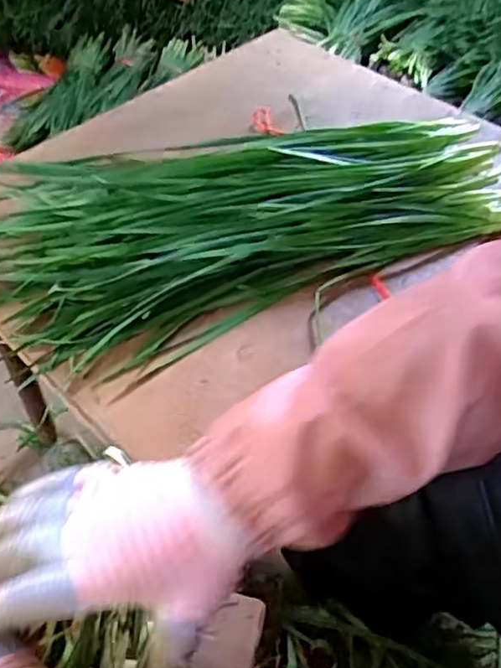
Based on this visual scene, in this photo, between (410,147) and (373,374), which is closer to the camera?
(373,374)

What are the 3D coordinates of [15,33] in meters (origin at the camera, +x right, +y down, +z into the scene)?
(-0.664, -0.849, 1.863)

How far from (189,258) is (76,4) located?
1.444m

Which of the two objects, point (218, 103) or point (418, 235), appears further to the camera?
point (218, 103)

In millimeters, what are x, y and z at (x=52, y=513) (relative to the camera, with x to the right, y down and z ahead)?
(-108, 97, 360)

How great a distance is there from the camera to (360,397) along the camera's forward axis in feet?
1.152

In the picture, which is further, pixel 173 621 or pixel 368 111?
pixel 368 111

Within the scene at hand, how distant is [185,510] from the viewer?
1.111ft

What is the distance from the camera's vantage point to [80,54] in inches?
65.23

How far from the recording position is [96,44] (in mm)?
1670

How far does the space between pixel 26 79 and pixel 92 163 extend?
46.09 inches

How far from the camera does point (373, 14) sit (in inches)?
59.02

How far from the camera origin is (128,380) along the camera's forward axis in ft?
1.800

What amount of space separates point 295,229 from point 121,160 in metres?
0.252

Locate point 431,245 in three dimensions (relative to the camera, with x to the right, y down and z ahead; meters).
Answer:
(0.178, -0.087, 0.641)

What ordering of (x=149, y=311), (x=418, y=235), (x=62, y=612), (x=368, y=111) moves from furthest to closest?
(x=368, y=111), (x=418, y=235), (x=149, y=311), (x=62, y=612)

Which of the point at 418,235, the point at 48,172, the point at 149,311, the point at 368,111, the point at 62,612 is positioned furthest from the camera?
the point at 368,111

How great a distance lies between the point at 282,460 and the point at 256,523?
0.035 metres

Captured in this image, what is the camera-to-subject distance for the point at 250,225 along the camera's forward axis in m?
0.617

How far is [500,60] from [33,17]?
48.73 inches

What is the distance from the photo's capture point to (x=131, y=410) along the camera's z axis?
20.87 inches

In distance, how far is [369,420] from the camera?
343mm

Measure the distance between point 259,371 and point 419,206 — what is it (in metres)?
0.247
